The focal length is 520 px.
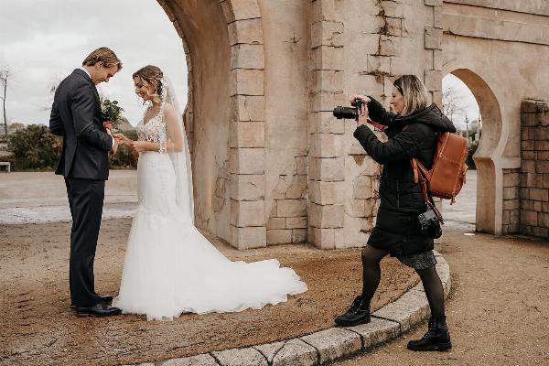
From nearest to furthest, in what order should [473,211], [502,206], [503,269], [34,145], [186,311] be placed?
[186,311] < [503,269] < [502,206] < [473,211] < [34,145]

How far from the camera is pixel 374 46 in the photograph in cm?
715

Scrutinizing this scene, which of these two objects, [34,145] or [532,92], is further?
[34,145]

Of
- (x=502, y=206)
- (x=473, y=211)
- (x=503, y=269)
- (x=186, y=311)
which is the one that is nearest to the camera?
(x=186, y=311)

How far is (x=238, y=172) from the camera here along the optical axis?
22.1ft

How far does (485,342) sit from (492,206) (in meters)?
6.16

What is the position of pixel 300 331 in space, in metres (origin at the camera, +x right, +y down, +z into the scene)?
(0.20, 1.12, 3.90)

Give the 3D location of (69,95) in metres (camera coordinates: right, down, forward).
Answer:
(-1.61, -0.69, 4.05)

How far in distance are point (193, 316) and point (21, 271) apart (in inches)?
105

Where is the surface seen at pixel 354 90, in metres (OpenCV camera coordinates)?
(1.10, -1.27, 7.08)

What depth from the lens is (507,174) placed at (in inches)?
379

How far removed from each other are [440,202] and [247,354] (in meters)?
4.98

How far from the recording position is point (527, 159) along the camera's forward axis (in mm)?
9570

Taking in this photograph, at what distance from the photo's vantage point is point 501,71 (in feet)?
31.4

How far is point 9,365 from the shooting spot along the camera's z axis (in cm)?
330

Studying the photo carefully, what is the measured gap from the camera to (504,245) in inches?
331

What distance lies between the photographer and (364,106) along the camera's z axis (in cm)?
377

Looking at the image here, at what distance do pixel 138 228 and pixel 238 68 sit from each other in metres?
2.98

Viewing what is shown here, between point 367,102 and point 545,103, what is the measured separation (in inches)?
276

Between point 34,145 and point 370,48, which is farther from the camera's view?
point 34,145

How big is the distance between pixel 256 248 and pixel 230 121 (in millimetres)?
1763

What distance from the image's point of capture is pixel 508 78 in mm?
9641

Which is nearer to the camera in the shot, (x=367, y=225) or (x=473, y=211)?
(x=367, y=225)
